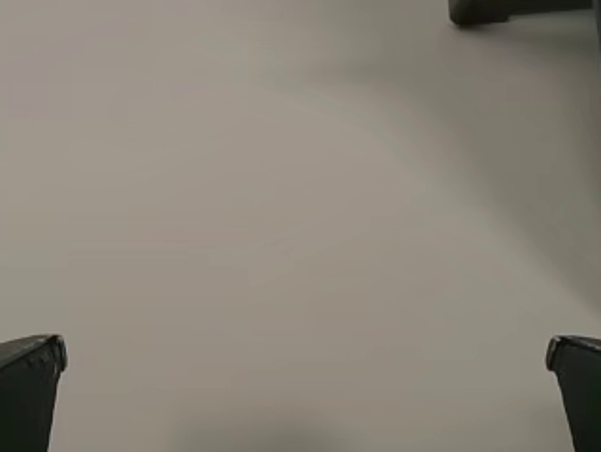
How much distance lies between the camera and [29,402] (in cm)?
8.3

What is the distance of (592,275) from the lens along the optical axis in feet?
0.528

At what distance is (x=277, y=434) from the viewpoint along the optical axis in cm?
12.3

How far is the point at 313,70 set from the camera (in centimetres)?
22.1

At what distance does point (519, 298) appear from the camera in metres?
0.157

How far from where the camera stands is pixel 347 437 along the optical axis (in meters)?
0.125

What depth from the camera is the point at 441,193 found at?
178mm

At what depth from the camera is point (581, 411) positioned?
0.313 feet
